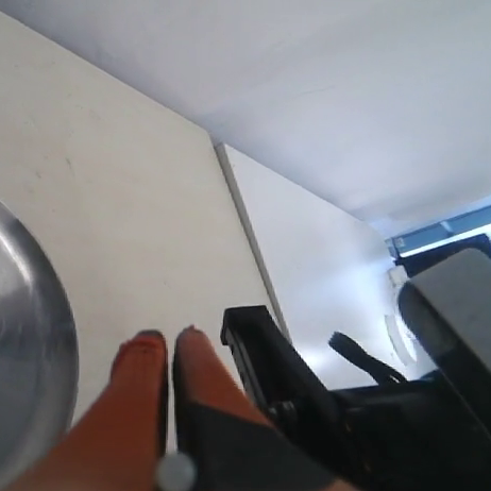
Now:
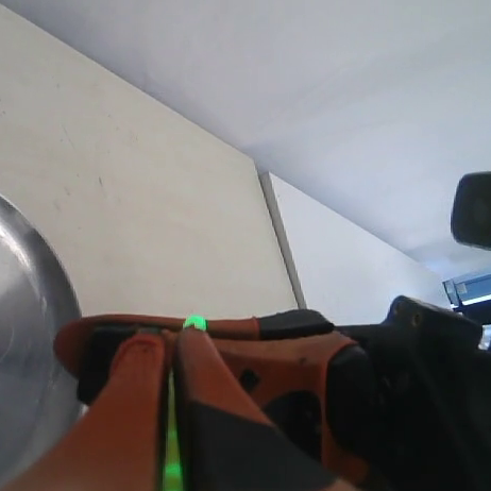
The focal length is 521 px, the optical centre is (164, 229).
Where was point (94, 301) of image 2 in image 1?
[74, 283]
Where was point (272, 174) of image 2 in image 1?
[226, 145]
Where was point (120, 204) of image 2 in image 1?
[90, 185]
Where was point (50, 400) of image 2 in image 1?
[45, 379]
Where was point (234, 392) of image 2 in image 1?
on the gripper
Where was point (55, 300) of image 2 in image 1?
[41, 284]
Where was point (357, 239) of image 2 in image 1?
[307, 203]
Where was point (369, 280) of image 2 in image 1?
[319, 241]
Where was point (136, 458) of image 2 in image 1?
on the gripper
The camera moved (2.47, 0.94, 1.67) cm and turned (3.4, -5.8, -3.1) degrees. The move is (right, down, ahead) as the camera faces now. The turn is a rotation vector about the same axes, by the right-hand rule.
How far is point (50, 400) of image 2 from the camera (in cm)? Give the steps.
Match in image 1: (45, 379)
Lens distortion: small
Corrected for the turn = (45, 379) rotated by (-3.4, 5.8, 3.1) degrees = (89, 405)
Shift in x = 89 − 50 = 39 px
Pixels from centre = 89 − 164 = -75 px
Depth = (focal length × move right − pixels from centre × move ahead) / shift = (521 × 2.47 − (-75) × 1.67) / 39 = (1286.87 − (-125.25)) / 39 = 1412.12 / 39 = 36.2 cm
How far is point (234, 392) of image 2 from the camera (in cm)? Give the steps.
Match in image 1: it moves with the camera, so can't triangulate
Estimated depth ≈ 8.8 cm
